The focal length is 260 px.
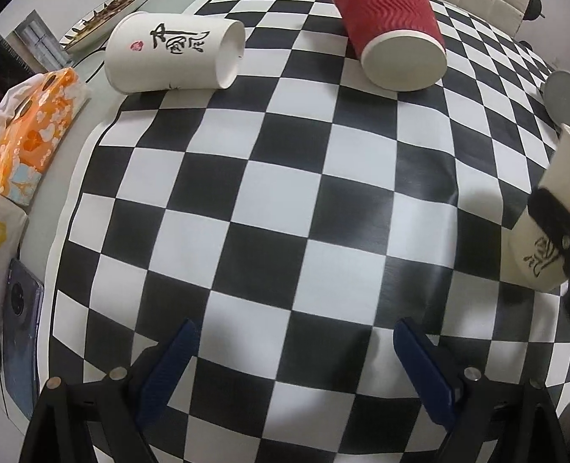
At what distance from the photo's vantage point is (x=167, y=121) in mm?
225

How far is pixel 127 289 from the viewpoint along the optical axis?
18.7 centimetres

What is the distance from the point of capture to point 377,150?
0.205 meters

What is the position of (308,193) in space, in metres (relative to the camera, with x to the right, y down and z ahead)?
(0.018, -0.029, 0.197)

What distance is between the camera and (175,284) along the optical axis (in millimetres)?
186

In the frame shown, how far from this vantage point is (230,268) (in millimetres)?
187

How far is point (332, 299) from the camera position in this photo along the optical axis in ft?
0.581

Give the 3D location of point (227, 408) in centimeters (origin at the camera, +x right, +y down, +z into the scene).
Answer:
(-4.5, 13.2, 16.0)

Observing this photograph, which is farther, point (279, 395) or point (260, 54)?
point (260, 54)

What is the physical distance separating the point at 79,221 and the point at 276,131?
0.712ft

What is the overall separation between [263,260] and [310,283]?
1.48 inches

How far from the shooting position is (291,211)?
0.195 m

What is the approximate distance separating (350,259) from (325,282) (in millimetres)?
24

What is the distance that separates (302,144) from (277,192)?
4.8 cm

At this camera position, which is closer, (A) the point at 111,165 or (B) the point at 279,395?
(B) the point at 279,395

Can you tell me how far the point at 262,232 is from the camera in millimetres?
192

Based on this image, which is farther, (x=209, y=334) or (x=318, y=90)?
(x=318, y=90)
